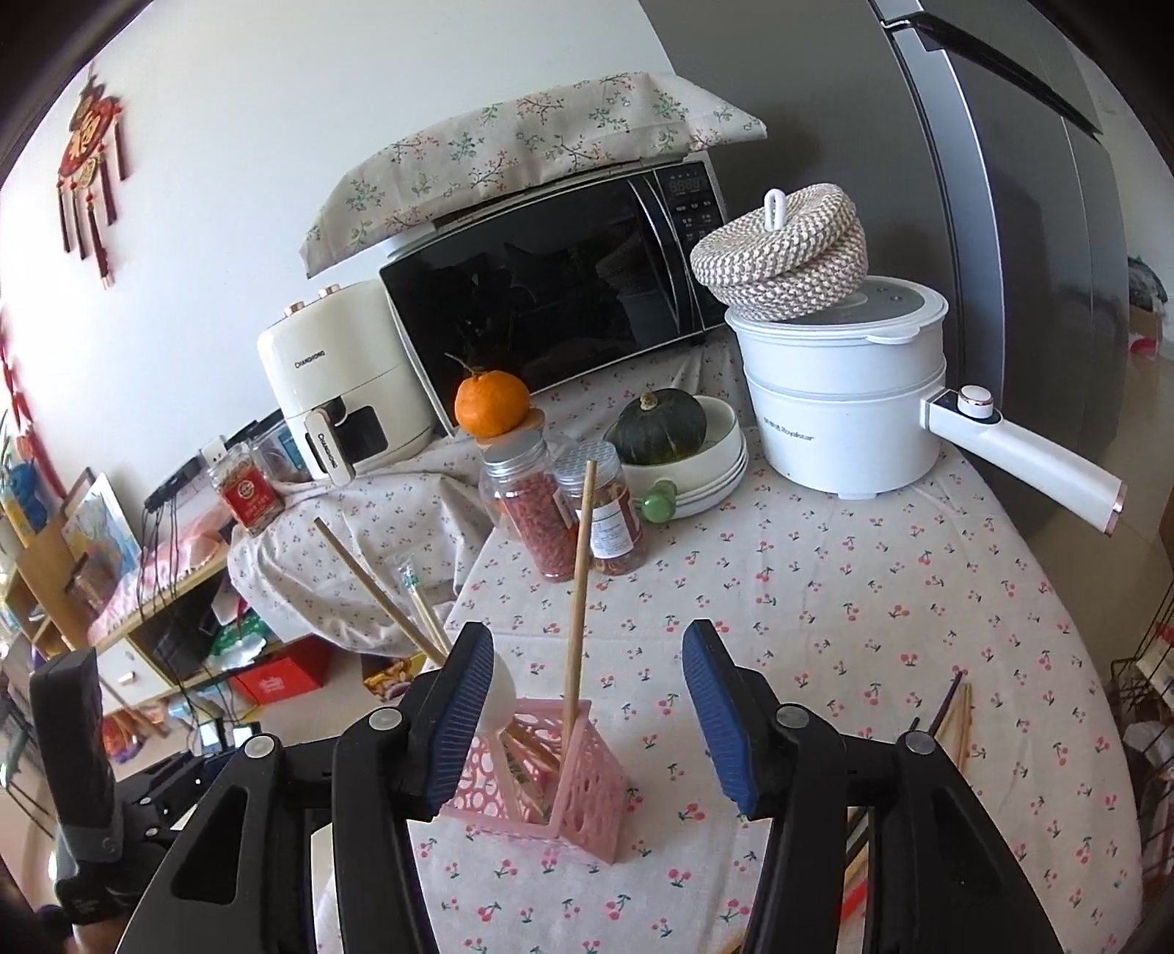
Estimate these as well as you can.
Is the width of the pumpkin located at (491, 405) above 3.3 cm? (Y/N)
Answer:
Y
